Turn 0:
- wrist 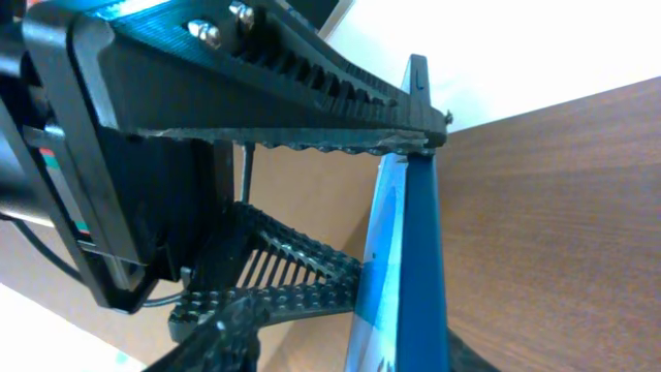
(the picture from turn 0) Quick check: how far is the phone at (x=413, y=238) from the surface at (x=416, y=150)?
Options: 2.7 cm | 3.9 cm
2.7 cm
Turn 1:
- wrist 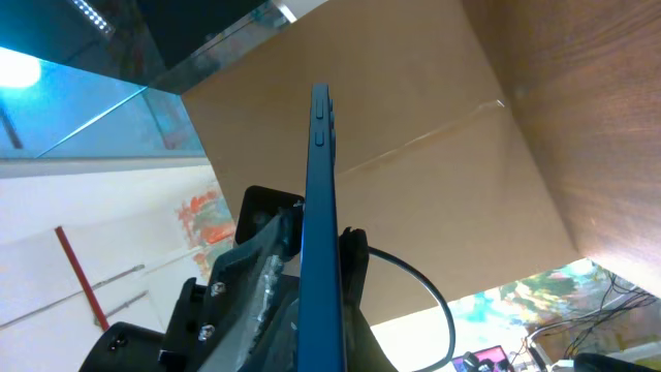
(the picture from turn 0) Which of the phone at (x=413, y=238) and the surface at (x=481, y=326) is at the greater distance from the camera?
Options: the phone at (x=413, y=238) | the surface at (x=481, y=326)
the surface at (x=481, y=326)
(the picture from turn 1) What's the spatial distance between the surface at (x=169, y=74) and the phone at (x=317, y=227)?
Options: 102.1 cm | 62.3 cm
102.1 cm
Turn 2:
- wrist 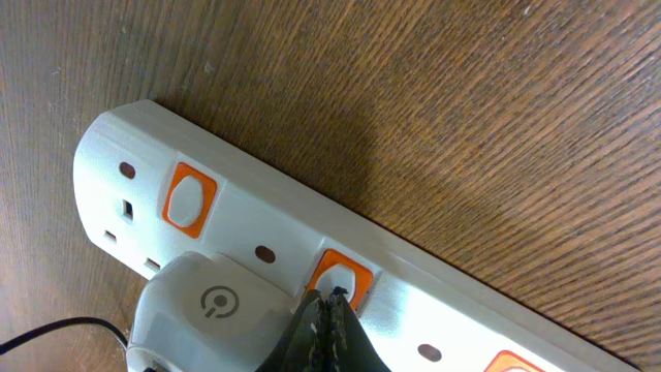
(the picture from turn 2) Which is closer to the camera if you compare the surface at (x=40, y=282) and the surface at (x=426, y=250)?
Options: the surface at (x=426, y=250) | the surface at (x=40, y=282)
the surface at (x=426, y=250)
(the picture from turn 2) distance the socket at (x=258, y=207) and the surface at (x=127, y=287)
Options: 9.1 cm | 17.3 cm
17.3 cm
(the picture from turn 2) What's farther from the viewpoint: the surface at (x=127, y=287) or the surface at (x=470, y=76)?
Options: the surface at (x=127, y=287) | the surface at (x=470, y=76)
the surface at (x=127, y=287)
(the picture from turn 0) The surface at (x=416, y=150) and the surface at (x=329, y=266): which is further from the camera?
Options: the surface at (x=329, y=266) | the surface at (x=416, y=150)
the surface at (x=329, y=266)
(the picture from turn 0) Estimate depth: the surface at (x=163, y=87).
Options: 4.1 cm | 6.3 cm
6.3 cm
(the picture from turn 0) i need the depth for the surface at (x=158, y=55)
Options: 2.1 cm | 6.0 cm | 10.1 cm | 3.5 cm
6.0 cm
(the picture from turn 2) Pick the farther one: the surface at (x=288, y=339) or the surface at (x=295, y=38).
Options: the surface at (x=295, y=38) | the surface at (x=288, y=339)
the surface at (x=295, y=38)
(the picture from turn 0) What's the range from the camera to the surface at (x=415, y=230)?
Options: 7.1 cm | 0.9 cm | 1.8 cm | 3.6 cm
7.1 cm
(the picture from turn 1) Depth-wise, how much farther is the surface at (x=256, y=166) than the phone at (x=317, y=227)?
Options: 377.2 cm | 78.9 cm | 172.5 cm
78.9 cm
